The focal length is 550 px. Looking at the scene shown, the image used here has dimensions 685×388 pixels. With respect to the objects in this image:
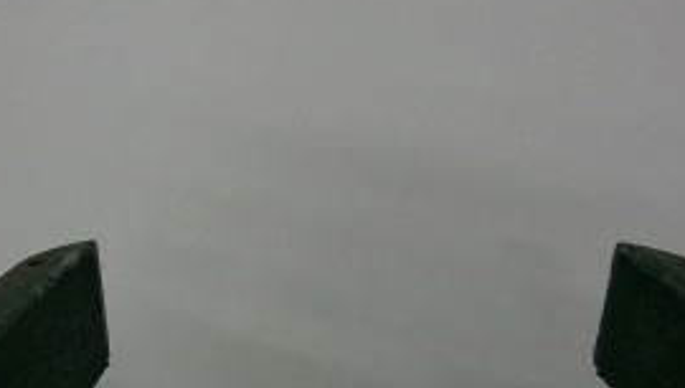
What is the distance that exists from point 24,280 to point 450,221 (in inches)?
4.10

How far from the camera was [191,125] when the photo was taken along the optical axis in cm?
16.4

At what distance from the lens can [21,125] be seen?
0.160 m

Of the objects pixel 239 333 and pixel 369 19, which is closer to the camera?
pixel 239 333

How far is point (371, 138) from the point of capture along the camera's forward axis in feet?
0.542

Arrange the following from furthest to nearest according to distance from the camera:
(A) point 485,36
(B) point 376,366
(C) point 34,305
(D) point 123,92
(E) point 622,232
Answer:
(A) point 485,36 > (D) point 123,92 > (E) point 622,232 > (B) point 376,366 > (C) point 34,305

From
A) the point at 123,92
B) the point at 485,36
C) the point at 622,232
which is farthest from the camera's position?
the point at 485,36

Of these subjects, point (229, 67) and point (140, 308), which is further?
point (229, 67)

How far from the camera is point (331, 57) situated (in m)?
0.188

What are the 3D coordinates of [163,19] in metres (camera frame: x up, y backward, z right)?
(0.063, -0.197, -0.064)

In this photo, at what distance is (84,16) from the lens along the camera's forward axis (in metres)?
0.195

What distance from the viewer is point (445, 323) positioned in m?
0.129

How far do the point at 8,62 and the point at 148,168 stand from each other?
0.237ft

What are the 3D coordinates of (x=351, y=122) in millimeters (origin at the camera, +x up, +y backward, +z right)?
(21, -169, 2)

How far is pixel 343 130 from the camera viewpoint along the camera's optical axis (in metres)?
0.167

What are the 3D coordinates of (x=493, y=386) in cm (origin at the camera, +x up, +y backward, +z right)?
(-4.2, -12.0, 3.3)

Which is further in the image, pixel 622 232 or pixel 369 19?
pixel 369 19

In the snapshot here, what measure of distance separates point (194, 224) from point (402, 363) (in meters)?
0.063

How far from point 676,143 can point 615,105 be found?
0.021 meters

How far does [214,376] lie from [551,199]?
0.329ft

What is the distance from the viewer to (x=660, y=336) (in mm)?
79

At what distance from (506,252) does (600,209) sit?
32mm

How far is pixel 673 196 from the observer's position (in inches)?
6.22
